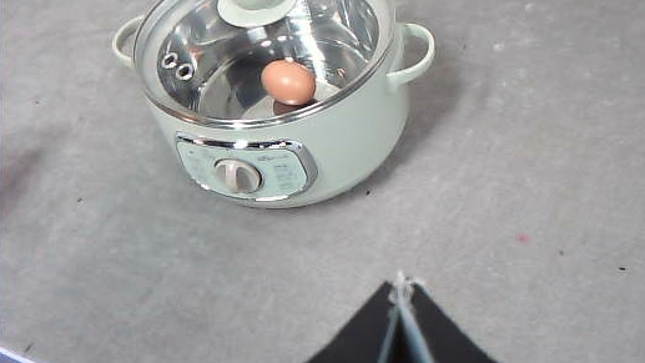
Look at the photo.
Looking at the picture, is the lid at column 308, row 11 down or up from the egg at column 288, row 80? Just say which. up
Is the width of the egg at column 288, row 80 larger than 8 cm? No
